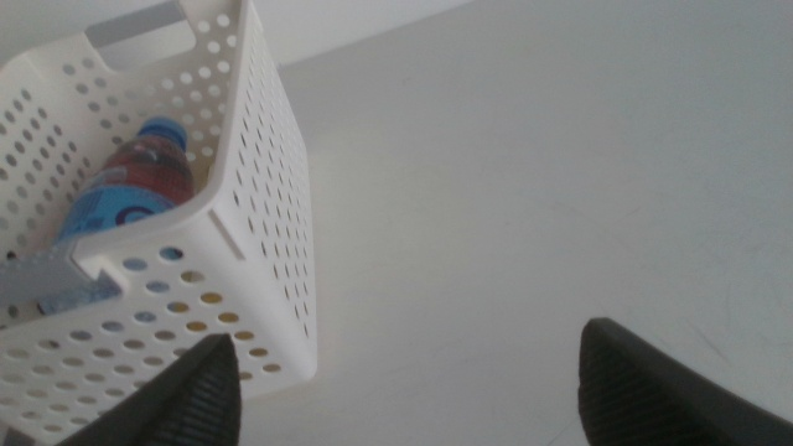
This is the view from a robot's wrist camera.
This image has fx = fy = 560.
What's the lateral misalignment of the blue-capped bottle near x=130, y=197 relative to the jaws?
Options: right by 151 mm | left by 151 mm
left by 151 mm
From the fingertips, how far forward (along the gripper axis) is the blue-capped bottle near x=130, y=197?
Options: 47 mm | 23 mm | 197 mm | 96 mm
197 mm
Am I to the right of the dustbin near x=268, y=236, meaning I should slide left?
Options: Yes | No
Yes
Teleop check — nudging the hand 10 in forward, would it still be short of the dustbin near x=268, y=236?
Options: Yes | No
No
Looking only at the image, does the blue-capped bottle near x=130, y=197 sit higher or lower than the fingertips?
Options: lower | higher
higher
